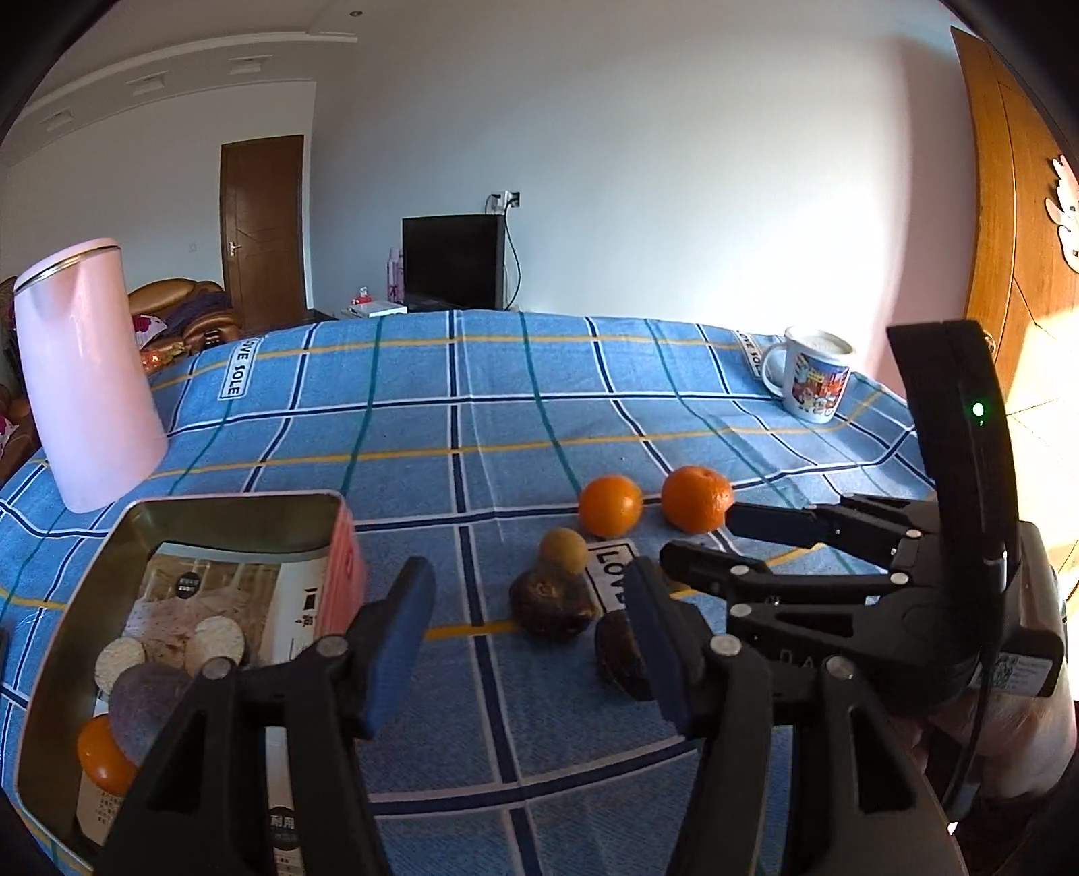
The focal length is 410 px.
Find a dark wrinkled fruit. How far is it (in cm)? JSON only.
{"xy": [620, 661], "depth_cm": 14.0}
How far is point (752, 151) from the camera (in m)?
0.824
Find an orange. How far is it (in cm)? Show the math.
Position in the image: (608, 506)
Edge pixels: (578, 506), (642, 506)
Size in pixels = 642 - 578 = 64 px
Physical size ≈ 3.8 cm
Distance from the camera = focal length * physical size / size in pixels = 410 * 3.8 / 64 = 24.3 cm
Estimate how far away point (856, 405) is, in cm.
40.4
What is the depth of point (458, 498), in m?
0.256
